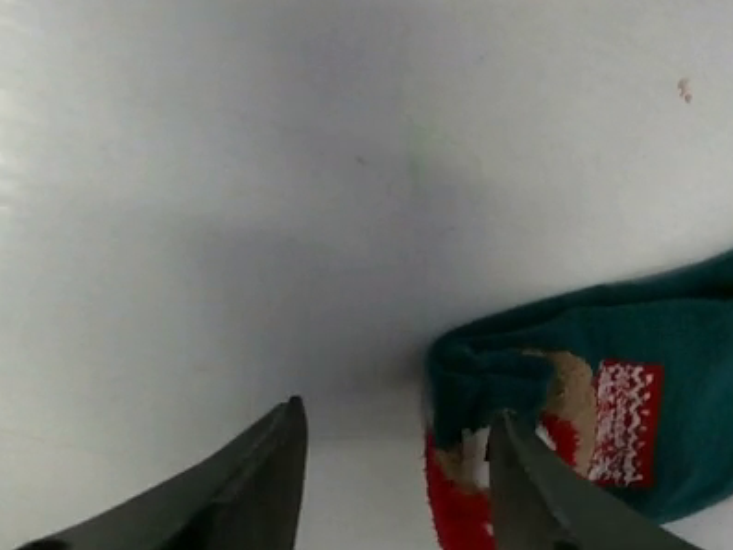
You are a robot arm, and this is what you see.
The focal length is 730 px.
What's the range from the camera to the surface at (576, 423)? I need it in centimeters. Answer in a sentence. From the lens, the surface at (576, 423) is about 18 cm away.
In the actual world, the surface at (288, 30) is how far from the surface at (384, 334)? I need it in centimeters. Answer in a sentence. Measured in 3D, the distance from the surface at (288, 30) to the surface at (384, 334) is 7 cm.
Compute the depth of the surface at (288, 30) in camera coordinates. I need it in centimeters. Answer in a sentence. The estimated depth of the surface at (288, 30) from the camera is 14 cm.
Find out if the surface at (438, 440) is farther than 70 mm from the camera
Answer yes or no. Yes
